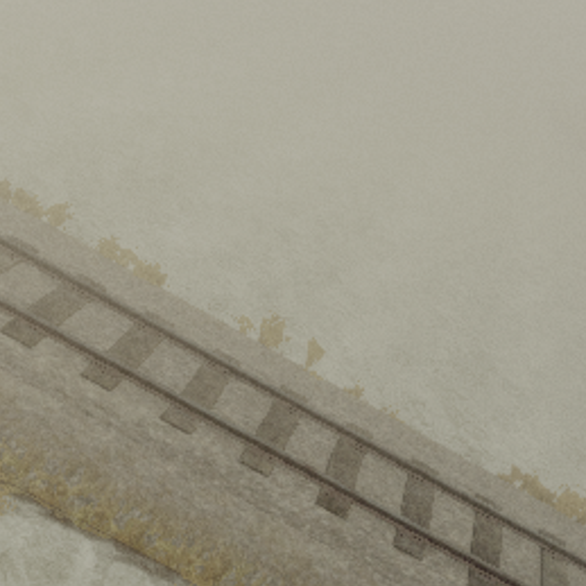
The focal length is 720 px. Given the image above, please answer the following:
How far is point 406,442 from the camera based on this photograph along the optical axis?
14039 millimetres

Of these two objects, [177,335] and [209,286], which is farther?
[209,286]

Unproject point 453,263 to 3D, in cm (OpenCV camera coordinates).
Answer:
(566, -84, 2573)

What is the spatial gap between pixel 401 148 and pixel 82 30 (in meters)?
14.6

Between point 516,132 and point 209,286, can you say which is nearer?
point 209,286

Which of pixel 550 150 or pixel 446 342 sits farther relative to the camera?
pixel 550 150

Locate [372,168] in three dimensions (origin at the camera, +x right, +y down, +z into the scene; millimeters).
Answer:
(3294, -4781, 30870)

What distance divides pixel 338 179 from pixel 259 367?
49.9 ft

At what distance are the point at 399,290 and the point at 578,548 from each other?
10225mm

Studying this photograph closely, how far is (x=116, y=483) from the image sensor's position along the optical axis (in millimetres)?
10208

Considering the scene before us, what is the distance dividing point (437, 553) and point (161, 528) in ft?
15.1

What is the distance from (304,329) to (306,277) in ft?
8.90

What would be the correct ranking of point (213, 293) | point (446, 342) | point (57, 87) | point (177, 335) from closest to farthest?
point (177, 335), point (213, 293), point (446, 342), point (57, 87)

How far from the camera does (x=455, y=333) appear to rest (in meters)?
21.1

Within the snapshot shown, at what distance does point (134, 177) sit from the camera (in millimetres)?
20603

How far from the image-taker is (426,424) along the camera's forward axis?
53.5ft

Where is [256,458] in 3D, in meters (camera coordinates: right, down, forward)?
(-0.58, 2.73, 11.49)

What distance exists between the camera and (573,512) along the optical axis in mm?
14457

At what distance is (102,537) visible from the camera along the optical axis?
32.6 feet

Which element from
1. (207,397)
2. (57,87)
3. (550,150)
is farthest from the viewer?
(550,150)
